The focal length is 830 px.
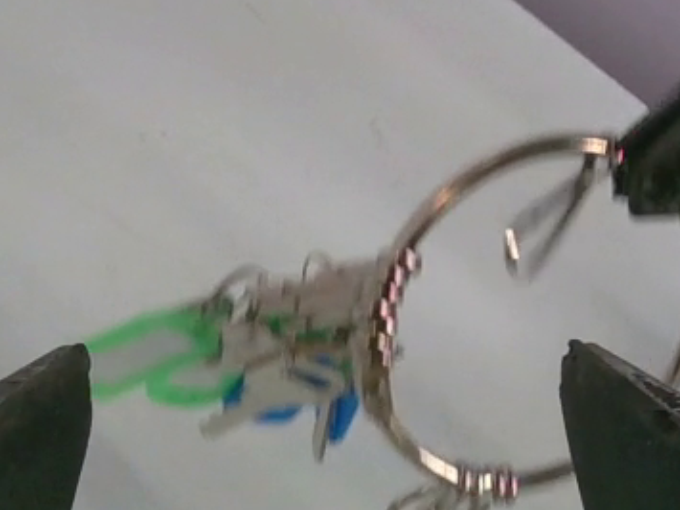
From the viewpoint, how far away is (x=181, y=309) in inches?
14.66

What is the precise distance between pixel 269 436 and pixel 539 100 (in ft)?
1.221

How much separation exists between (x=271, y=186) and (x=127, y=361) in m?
0.138

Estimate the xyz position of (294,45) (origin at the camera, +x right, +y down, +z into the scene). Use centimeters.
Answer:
(-3.0, -13.5, 53.1)

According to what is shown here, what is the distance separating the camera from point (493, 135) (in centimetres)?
56.6

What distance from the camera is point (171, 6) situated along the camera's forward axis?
0.504 meters

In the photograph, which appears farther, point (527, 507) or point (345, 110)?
point (345, 110)

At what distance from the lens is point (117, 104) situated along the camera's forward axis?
0.437 meters

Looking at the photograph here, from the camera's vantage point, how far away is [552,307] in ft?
1.588

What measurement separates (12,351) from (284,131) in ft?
0.689

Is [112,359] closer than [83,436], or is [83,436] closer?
[83,436]

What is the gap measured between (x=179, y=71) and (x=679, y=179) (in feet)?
1.169

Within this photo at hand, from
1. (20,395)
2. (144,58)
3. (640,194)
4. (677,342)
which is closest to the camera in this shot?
(20,395)

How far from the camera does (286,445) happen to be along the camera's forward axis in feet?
1.169

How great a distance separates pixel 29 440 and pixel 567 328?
0.403m

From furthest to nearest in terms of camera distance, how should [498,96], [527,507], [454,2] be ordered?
[454,2], [498,96], [527,507]

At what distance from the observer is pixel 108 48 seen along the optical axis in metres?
0.458

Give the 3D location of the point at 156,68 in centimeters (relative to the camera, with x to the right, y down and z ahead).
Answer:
(-10.4, -10.5, 46.5)

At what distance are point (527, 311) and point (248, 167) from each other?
17.8 centimetres

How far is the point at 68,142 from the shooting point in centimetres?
40.7

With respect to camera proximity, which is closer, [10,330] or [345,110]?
[10,330]

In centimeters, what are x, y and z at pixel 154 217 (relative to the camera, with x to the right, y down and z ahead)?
(-9.0, -1.8, 40.2)

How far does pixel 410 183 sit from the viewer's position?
49.8 cm
